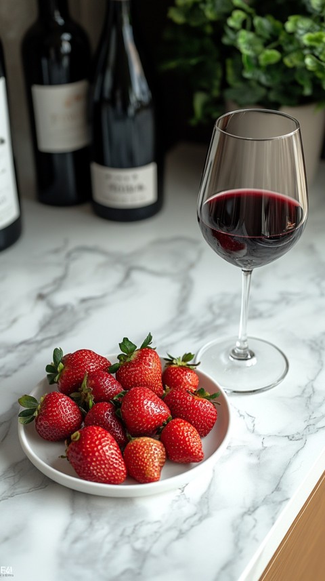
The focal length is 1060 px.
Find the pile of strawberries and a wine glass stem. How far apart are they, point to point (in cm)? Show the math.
Pile of strawberries: pixel (122, 412), depth ≈ 77.1 cm
Wine glass stem: pixel (242, 332), depth ≈ 90.0 cm
Difference across the image ≈ 11.1 cm
Depth difference = 90.0 - 77.1 = 12.9 cm
Total distance = sqrt(difference across the image^2 + depth difference^2) = sqrt(11.1^2 + 12.9^2) = 17.0 cm
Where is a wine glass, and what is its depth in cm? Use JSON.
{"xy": [251, 226], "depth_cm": 80.8}
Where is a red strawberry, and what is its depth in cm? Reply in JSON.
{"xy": [73, 368], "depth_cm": 80.7}
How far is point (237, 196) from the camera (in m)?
0.814
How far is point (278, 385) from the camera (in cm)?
87.9
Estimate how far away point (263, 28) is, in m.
1.071
